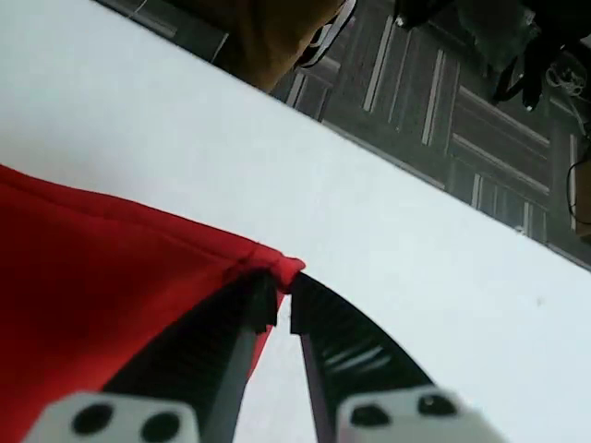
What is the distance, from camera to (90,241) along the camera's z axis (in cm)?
21.7

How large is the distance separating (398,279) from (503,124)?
1524 millimetres

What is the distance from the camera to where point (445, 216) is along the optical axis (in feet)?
1.235

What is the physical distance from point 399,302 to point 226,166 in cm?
16.9

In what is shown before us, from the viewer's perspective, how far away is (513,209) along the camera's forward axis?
4.870ft

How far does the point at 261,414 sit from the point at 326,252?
120 millimetres

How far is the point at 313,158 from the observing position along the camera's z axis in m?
0.340

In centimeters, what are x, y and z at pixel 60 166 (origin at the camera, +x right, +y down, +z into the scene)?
(-15.1, -3.4, 25.9)

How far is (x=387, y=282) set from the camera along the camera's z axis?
32.8 cm

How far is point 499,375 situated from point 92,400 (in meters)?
0.345

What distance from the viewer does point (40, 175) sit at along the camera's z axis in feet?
0.828

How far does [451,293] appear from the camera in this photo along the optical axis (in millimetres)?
350

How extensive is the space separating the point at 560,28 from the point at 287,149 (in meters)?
1.468

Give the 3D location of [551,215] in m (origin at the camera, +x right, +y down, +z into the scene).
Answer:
(0.920, -0.023, 1.560)

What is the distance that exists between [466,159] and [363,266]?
129.0cm

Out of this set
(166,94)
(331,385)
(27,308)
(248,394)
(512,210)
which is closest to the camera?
(331,385)

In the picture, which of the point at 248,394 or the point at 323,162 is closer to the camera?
the point at 248,394

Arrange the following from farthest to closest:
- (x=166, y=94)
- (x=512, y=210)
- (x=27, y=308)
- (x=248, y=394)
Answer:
(x=512, y=210)
(x=166, y=94)
(x=248, y=394)
(x=27, y=308)

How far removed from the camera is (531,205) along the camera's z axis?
1.533 meters

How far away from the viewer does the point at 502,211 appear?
4.789ft

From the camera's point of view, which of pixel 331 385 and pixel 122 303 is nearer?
pixel 331 385

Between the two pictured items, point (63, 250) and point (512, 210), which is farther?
point (512, 210)

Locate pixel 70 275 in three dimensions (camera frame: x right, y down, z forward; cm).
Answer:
(-11.7, 2.7, 20.9)
